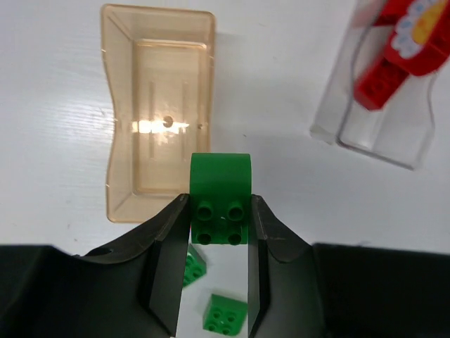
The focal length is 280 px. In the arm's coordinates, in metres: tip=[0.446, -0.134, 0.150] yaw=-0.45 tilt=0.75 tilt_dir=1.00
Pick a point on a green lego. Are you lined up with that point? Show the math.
Green lego: at (221, 176)
Spot straight below the gripper: (213, 202)
Gap right in the image ≈ 0.003 m
Gap up in the image ≈ 0.016 m
Image right, in the arm's axes = (cos(yaw), sin(yaw)) = (cos(-0.45), sin(-0.45)) = (0.900, -0.435)
Image up, in the arm's axes = (-sin(yaw), cos(yaw)) = (0.435, 0.900)
Move = gap right * image right + gap up * image up = 0.003 * (0.900, -0.435) + 0.016 * (0.435, 0.900) = (0.010, 0.013) m
Target = tip + move = (0.446, -0.134) + (0.010, 0.013) = (0.456, -0.121) m
Distance to move = sqrt(0.010^2 + 0.013^2) = 0.016 m
Lined up (within 0.02 m)? 0.016 < 0.02, so yes
